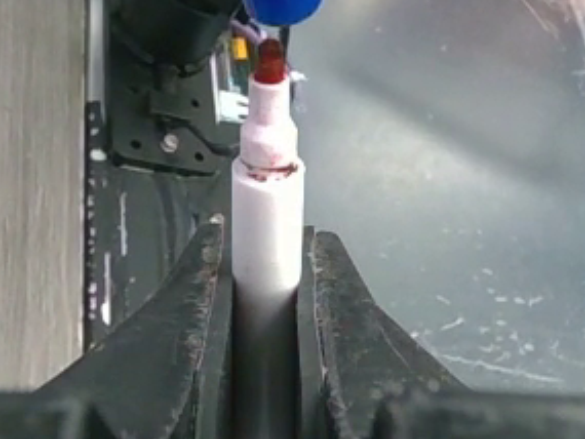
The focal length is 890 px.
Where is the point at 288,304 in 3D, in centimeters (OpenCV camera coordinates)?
(-0.1, 1.1, 11.6)

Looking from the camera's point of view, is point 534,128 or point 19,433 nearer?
point 19,433

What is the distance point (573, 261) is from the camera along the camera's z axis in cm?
68.2

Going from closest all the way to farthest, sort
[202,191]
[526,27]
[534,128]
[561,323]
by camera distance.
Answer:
[202,191], [561,323], [534,128], [526,27]

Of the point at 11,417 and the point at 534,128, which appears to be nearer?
the point at 11,417

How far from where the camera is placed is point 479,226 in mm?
647

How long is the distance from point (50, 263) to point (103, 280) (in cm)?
2.9

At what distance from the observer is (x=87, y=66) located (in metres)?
0.532

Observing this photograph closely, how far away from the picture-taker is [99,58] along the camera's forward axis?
1.774 feet

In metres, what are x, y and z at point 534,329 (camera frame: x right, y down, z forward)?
(0.166, 0.074, 0.622)

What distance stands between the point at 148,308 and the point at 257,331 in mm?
19

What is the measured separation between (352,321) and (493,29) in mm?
739

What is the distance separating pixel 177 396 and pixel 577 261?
0.647 m

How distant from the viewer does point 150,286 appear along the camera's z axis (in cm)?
48.2

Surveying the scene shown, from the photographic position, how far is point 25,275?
1.468 ft

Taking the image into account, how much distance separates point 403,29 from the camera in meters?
0.723

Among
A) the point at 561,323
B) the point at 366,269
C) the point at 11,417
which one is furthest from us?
the point at 561,323

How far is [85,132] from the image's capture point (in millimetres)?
511

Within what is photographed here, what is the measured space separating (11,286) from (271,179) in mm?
363

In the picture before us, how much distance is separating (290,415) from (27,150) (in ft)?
1.291

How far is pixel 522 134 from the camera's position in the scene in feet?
2.412

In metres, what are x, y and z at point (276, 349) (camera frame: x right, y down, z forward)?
(-0.002, 0.017, 0.117)

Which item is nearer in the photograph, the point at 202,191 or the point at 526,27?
the point at 202,191
